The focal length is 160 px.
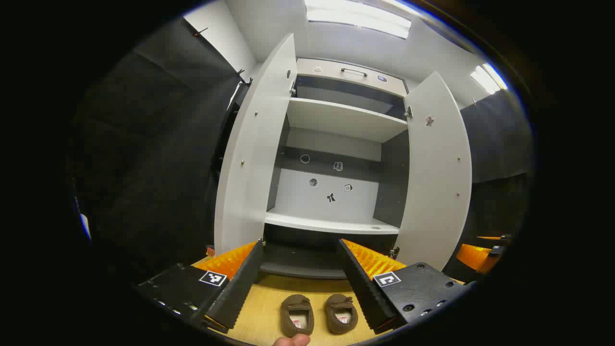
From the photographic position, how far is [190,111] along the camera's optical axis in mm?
656

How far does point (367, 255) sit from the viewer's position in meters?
0.107

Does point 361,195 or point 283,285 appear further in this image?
point 361,195

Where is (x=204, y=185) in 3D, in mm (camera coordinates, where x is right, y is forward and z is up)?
(-693, 876, -80)

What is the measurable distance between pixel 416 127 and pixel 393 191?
1.038ft

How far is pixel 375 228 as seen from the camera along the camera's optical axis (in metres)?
0.476

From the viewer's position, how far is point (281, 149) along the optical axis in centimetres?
63.3

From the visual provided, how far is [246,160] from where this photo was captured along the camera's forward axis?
0.821 ft

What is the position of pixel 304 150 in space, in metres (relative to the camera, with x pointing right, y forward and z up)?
(-0.011, 0.757, 0.140)

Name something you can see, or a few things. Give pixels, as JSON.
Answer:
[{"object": "white shoe cabinet", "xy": [331, 223]}]

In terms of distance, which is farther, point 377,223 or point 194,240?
point 194,240

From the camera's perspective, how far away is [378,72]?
1.787ft

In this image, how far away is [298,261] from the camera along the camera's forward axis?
48.3 centimetres

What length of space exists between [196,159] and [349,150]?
91.7 centimetres

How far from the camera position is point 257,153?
0.996 ft

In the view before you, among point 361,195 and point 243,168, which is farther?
point 361,195

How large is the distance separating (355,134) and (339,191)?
13.46 inches

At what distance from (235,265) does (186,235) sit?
97.8cm
